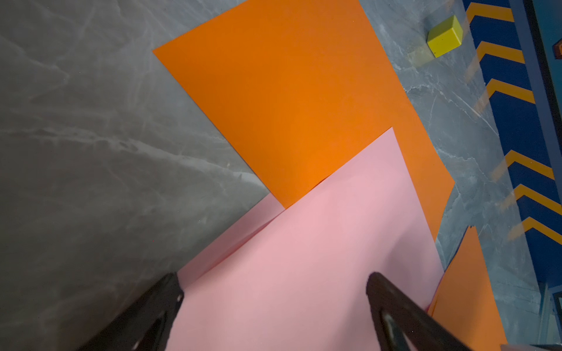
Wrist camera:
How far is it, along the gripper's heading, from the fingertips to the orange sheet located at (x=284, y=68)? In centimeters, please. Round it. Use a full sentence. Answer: Ignoring sideways offset, the orange sheet located at (x=284, y=68) is ahead of the fingertips along the approach axis by 10 cm.
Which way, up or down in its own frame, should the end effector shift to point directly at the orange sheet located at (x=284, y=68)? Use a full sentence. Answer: To aim directly at the orange sheet located at (x=284, y=68), the end effector must shift, in its own frame, up.
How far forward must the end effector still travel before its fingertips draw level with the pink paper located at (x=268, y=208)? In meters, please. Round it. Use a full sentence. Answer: Ignoring sideways offset, the pink paper located at (x=268, y=208) is ahead of the fingertips along the approach axis by 0.04 m.
